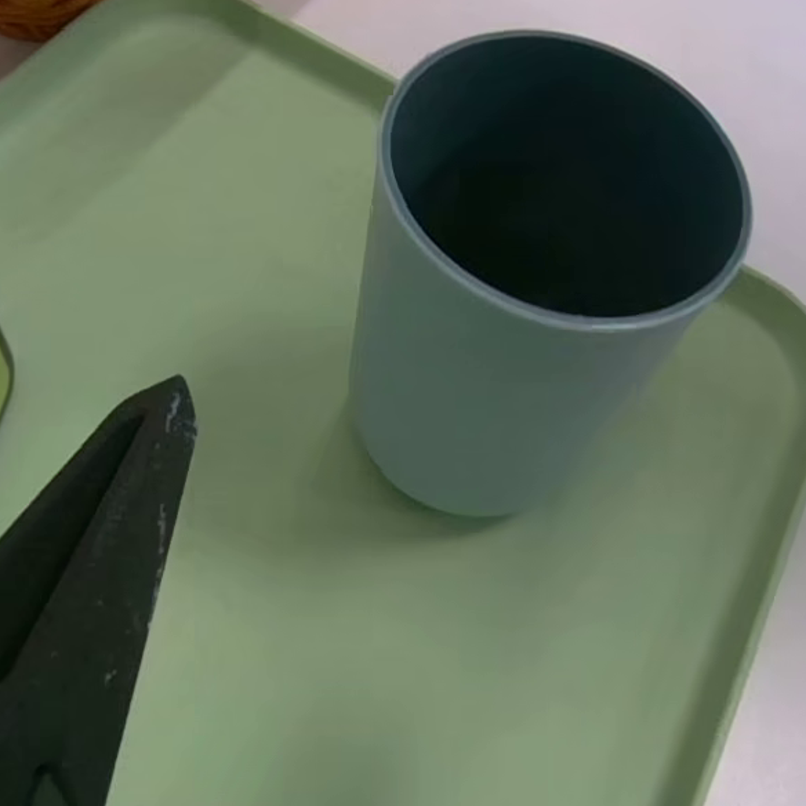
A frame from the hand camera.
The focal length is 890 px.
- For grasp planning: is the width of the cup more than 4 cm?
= Yep.
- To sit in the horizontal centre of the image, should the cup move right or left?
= left
